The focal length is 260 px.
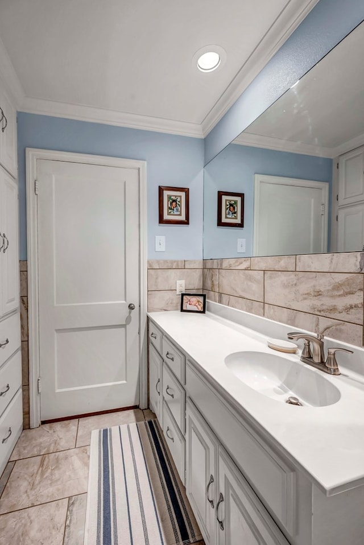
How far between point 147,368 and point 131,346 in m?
0.24

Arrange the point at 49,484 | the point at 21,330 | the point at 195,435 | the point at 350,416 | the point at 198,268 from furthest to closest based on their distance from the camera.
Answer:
the point at 198,268
the point at 21,330
the point at 49,484
the point at 195,435
the point at 350,416

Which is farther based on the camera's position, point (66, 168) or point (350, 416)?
point (66, 168)

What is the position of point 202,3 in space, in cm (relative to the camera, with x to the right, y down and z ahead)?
(9, -121, 117)

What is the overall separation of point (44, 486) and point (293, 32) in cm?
267

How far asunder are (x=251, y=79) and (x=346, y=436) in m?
1.81

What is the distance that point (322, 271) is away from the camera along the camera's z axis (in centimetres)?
115

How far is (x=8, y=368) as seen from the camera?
1.62 metres

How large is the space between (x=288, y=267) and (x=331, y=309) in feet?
1.03

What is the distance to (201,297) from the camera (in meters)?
2.17

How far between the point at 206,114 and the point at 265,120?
2.49 ft

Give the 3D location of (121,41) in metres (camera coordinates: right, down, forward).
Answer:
(-0.32, -1.22, 1.38)

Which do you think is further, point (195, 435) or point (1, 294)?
point (1, 294)

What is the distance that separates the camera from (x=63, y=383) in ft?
6.66

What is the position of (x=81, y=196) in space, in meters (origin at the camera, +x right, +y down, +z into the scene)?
(-0.77, -0.58, 1.99)

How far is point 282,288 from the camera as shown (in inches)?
54.5

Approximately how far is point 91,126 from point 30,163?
0.54m

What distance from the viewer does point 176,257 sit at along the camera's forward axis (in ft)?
7.34

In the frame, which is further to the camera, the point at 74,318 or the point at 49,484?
the point at 74,318

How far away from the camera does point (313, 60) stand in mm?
1142

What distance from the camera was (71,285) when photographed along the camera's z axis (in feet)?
6.57

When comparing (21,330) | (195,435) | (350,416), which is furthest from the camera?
(21,330)

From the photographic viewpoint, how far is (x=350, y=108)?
39.7 inches
